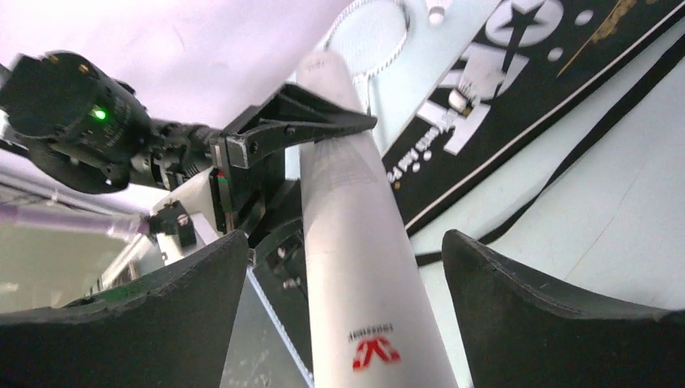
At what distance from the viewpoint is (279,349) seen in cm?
53.4

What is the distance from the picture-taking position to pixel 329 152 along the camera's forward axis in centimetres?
25.4

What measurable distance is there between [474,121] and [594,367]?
0.482m

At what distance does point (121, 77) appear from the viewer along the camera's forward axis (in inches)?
26.11

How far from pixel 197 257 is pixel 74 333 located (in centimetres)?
5.4

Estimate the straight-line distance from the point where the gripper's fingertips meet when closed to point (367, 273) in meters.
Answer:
0.039

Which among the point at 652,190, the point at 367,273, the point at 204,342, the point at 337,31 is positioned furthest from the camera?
the point at 337,31

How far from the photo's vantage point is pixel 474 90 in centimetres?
51.7

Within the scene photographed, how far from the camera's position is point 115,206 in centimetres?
77.4

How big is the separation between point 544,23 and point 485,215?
0.300 metres

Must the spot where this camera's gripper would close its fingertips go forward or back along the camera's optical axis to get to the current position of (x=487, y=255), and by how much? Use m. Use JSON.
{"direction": "back", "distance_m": 0.041}

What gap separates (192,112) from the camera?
0.777 meters

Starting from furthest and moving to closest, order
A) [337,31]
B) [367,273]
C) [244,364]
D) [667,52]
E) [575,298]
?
[337,31]
[244,364]
[667,52]
[367,273]
[575,298]

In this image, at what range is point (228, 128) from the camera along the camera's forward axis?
0.213 meters

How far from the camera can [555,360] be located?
68 millimetres

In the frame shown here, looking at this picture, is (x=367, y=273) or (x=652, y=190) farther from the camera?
(x=652, y=190)

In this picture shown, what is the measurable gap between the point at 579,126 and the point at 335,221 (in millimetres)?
389

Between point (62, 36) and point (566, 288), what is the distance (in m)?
0.787

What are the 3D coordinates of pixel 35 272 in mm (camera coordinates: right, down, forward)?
(-748, 187, 831)

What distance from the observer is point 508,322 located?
88 mm

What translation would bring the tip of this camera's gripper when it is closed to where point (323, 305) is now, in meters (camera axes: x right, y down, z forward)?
(-0.010, 0.038, 0.025)

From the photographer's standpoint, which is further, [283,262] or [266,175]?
[283,262]

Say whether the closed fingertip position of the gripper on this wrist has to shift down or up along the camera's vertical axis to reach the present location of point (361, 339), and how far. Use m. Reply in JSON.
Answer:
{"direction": "down", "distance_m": 0.046}

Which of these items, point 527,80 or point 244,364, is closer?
point 527,80

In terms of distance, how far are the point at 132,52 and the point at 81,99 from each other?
0.526m

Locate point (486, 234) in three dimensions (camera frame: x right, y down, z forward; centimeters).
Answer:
(18.0, 5.1, 44.1)

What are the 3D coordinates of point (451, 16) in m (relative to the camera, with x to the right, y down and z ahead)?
(0.187, -0.316, 0.612)
